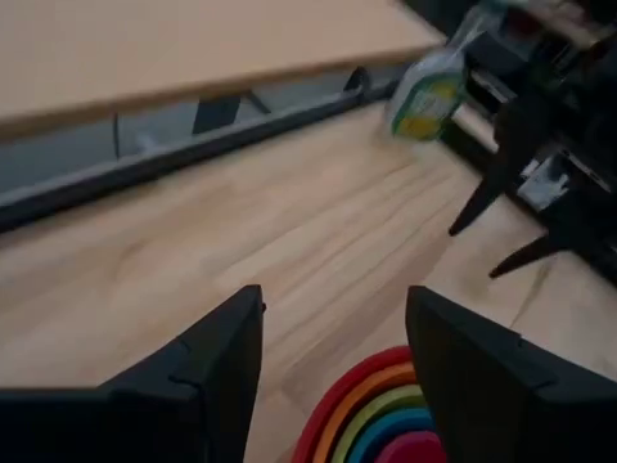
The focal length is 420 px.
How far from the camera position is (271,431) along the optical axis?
0.333 meters

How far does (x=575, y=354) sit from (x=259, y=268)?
1.386 feet

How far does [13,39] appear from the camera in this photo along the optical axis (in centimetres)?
45.3

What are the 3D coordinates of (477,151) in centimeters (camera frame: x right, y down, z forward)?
(30.2, -14.4, 74.6)

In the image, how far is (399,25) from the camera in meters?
0.945

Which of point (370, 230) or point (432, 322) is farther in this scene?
point (370, 230)

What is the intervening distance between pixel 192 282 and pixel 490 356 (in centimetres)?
35.5

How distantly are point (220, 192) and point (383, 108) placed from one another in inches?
15.97

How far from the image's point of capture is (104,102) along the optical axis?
0.452 meters

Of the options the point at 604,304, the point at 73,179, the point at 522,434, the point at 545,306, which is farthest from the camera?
the point at 604,304

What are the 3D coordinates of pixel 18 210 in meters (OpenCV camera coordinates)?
(-0.252, -0.018, 0.357)

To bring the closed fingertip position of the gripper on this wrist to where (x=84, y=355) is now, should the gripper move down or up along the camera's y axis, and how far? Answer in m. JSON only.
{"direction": "down", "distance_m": 0.076}

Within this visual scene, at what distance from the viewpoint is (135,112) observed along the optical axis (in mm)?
491

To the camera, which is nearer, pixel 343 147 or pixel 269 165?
pixel 269 165

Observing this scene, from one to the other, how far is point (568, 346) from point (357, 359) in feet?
1.035

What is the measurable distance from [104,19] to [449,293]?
0.564 meters

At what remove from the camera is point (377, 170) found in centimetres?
62.4

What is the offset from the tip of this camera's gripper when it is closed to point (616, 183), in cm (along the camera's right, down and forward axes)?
(15.4, -4.6, 11.0)

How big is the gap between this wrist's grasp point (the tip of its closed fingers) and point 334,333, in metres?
0.316

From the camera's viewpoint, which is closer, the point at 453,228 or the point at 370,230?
the point at 453,228

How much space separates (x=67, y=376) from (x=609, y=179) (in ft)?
1.233

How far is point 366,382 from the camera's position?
0.287 meters

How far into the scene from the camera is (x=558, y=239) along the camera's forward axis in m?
0.231

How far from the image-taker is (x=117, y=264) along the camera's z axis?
0.377 metres

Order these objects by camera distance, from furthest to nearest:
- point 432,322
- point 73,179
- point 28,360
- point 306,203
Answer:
point 306,203
point 73,179
point 28,360
point 432,322

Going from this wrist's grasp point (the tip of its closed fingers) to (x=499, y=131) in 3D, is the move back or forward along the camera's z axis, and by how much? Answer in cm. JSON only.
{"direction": "forward", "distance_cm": 14.1}

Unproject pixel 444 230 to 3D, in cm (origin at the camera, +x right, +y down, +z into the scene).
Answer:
(19.2, -0.1, 59.0)
